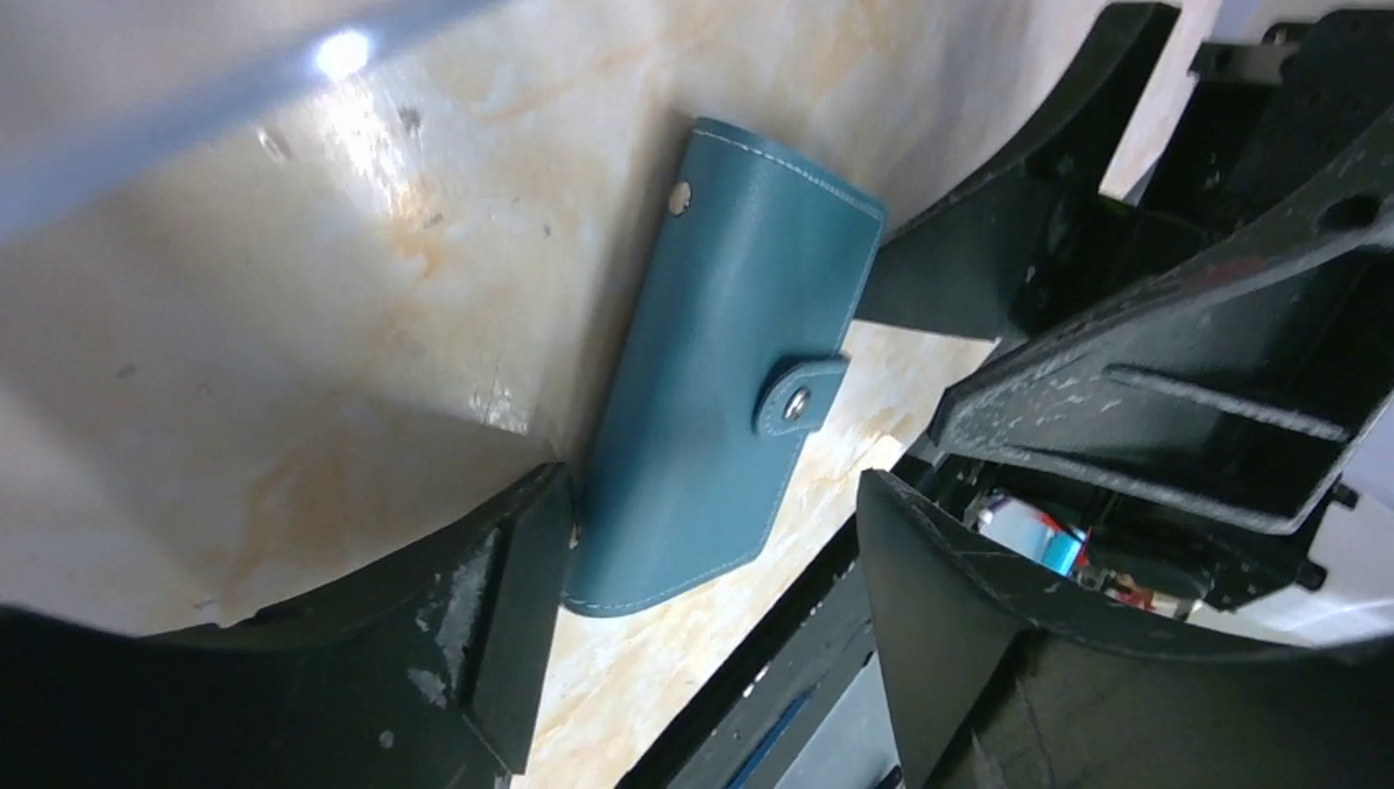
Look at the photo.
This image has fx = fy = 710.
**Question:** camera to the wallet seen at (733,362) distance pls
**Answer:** Roughly 6.0in from the viewpoint.

